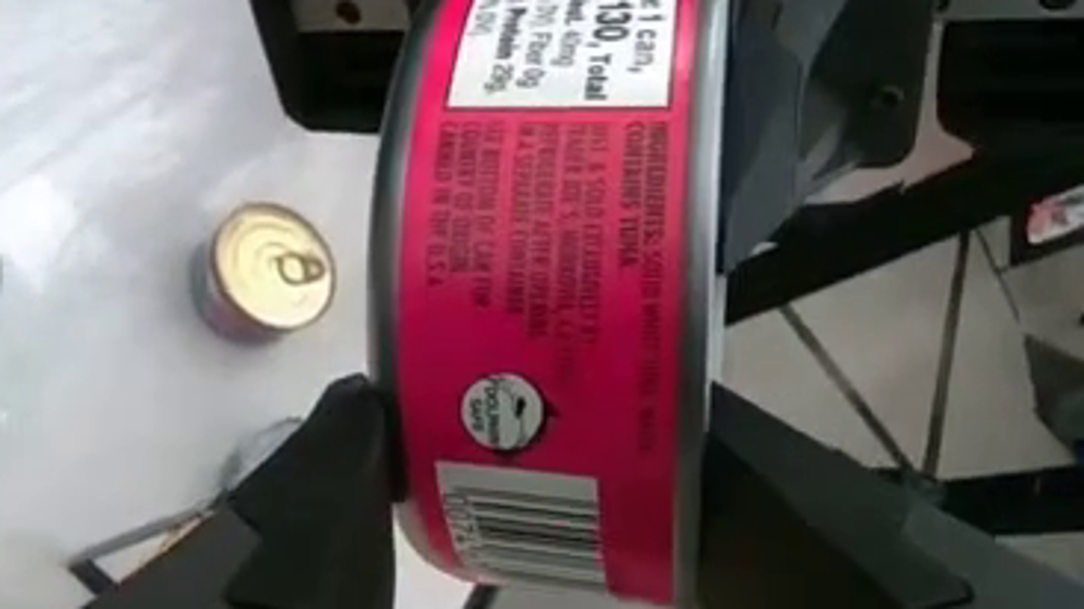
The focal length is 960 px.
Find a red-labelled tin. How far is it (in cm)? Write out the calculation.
Location: (542, 240)
Edges: (375, 260), (714, 272)
Apparent size = sqrt((714 - 375)^2 + (272 - 260)^2) = 339 px
Physical size ≈ 3.3 cm
Depth = focal length * physical size / apparent size = 960 * 3.3 / 339 = 9.3 cm
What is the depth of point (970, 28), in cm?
18.7
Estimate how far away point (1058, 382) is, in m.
3.714
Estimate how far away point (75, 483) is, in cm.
52.1
